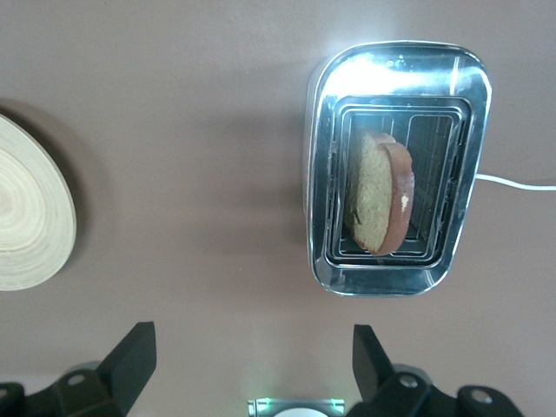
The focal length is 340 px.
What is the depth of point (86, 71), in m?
0.46
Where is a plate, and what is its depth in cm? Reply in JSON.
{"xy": [37, 210], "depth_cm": 51.2}
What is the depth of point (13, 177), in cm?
50.2
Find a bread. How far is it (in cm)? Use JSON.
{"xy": [380, 180], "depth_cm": 27.8}
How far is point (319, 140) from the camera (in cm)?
30.6
